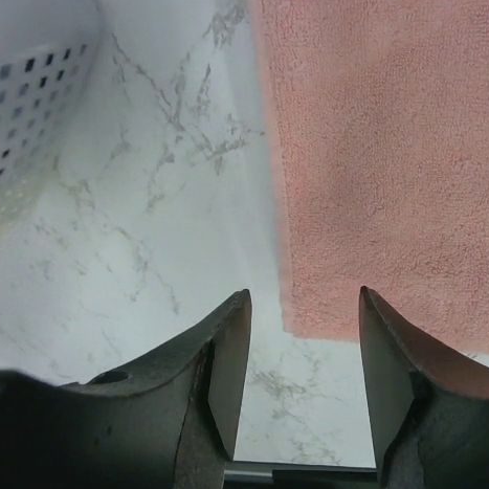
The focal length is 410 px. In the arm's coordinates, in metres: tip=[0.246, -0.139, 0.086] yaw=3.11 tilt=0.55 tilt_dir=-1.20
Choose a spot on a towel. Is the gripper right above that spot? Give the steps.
Towel: at (453, 133)
Spot straight below the gripper: (337, 233)
Gap right in the image ≈ 0.051 m
Gap up in the image ≈ 0.053 m
Image right, in the arm's axes = (cos(yaw), sin(yaw)) = (cos(3.11), sin(3.11)) = (-1.000, 0.032)
Image up, in the arm's axes = (-sin(yaw), cos(yaw)) = (-0.032, -1.000)
Move = gap right × image right + gap up × image up = 0.051 × (-1.000, 0.032) + 0.053 × (-0.032, -1.000) = (-0.053, -0.051) m
Goal = tip + move = (0.246, -0.139) + (-0.053, -0.051) = (0.193, -0.190) m
Distance to move = √((-0.053)² + (-0.051)²) = 0.074 m
Lined up (within 0.02 m)? 0.074 ≥ 0.02, so no
